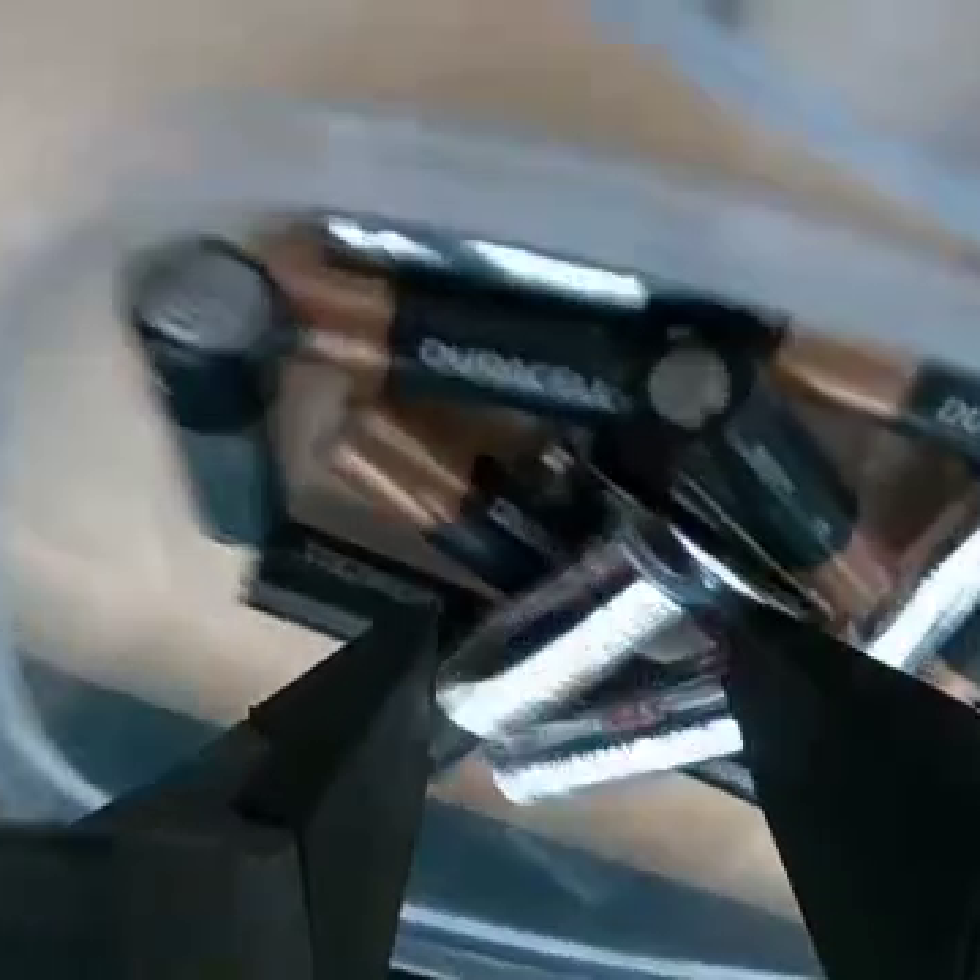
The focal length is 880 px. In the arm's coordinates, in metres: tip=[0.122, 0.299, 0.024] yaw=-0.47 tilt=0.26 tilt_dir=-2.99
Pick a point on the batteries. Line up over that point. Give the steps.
Batteries: pixel (583, 570)
Going straight down, the gripper lands at: (596, 629)
Error right in the image ≈ -0.002 m
Error up in the image ≈ 0.008 m
Image right, in the arm's axes = (cos(yaw), sin(yaw)) = (cos(-0.47), sin(-0.47)) = (0.892, -0.453)
Image up, in the arm's axes = (-sin(yaw), cos(yaw)) = (0.453, 0.892)
Move = error right × image right + error up × image up = -0.002 × (0.892, -0.453) + 0.008 × (0.453, 0.892) = (0.002, 0.008) m
New position = tip + move = (0.122, 0.299) + (0.002, 0.008) = (0.124, 0.307) m
Length of the move = √(0.002² + 0.008²) = 0.008 m
Lined up already (within 0.02 m)? 0.008 < 0.02, so yes
